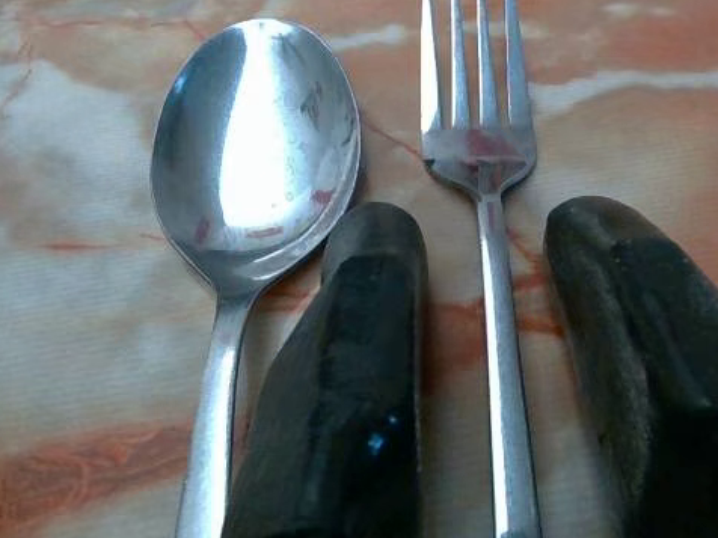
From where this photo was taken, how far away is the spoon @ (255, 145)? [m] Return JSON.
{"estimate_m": 0.113}
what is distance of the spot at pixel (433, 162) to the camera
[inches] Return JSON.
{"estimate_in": 4.9}
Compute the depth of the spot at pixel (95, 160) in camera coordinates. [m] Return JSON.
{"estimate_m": 0.142}
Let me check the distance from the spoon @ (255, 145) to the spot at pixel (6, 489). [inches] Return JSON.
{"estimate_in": 2.7}
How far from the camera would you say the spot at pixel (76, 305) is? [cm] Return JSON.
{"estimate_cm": 11.8}
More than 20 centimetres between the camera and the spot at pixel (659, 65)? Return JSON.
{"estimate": false}
